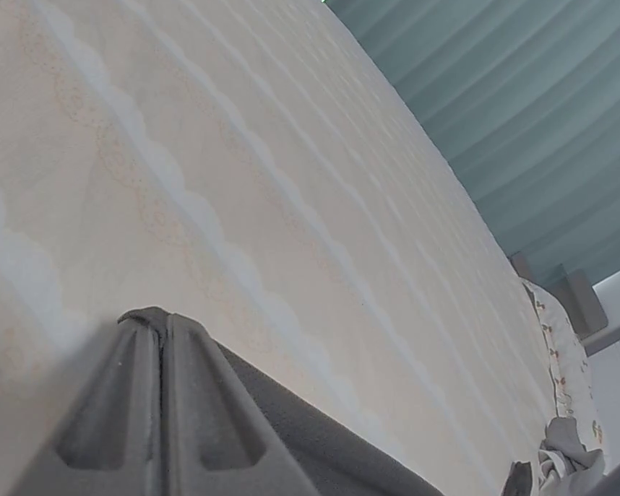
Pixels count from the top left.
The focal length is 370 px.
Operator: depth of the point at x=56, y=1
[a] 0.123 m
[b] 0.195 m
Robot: a
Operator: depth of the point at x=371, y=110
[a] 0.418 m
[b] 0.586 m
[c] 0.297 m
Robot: b
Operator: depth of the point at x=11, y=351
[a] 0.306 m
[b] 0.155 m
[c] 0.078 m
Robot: c
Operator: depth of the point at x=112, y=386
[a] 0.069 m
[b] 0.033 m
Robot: a
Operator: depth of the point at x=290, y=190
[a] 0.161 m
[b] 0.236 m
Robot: b
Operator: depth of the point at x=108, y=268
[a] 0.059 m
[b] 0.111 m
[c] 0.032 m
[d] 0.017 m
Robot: b
